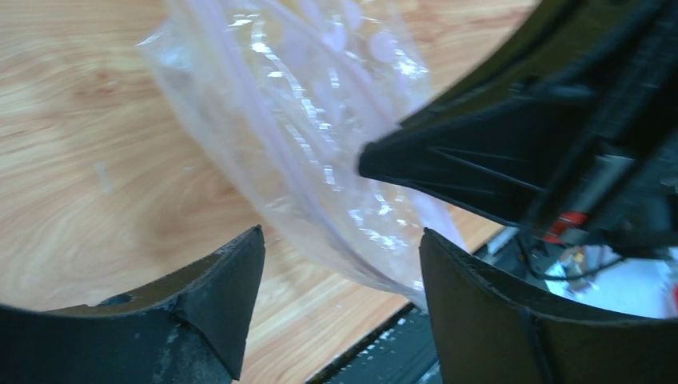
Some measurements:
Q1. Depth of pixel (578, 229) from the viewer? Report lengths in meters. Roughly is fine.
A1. 0.14

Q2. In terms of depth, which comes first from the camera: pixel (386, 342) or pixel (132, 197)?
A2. pixel (132, 197)

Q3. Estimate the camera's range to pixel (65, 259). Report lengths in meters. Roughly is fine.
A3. 0.22

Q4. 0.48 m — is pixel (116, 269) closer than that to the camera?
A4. yes

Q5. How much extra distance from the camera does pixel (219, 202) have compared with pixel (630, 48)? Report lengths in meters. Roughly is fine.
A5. 0.17

